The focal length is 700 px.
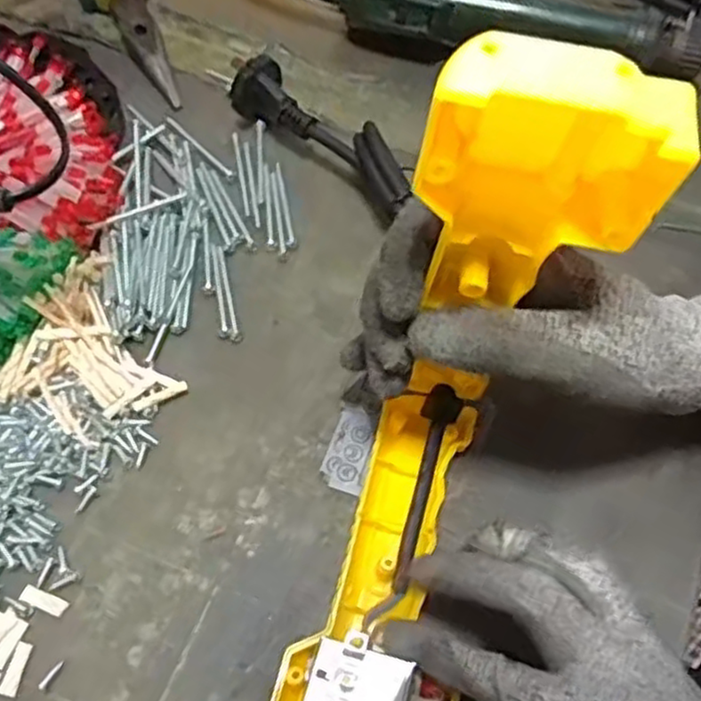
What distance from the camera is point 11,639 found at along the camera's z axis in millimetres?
274

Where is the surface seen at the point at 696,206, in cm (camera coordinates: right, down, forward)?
(19.3, -7.6, 41.8)

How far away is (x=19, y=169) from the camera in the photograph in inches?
13.95

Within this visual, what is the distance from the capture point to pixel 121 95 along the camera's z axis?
16.68 inches

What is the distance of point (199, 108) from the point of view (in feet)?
1.408

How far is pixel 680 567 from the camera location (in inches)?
12.11

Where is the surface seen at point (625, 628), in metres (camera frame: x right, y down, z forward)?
(0.098, 0.101, 0.244)

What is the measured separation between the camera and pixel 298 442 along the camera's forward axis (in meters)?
0.334

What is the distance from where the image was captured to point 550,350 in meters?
0.249

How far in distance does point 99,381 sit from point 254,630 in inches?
5.45

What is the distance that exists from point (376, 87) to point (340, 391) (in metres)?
0.207

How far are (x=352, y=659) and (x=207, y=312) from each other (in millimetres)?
192

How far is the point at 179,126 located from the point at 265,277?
0.361 ft

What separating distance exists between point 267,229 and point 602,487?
217mm

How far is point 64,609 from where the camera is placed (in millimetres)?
282

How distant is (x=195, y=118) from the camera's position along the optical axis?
16.66 inches

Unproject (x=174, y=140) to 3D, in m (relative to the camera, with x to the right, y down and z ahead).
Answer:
(-0.100, -0.114, 0.410)

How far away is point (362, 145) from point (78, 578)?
0.263 metres
